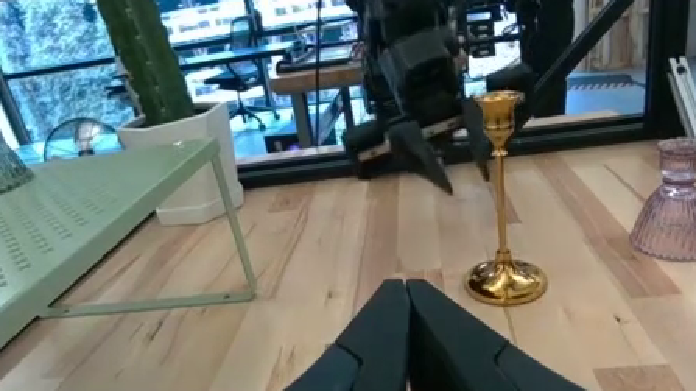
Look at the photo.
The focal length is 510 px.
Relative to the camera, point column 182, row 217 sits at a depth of 69.6 centimetres.
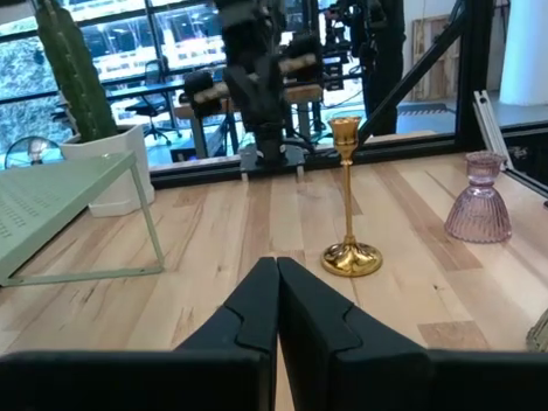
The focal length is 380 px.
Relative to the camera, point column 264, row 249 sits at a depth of 49.8 centimetres.
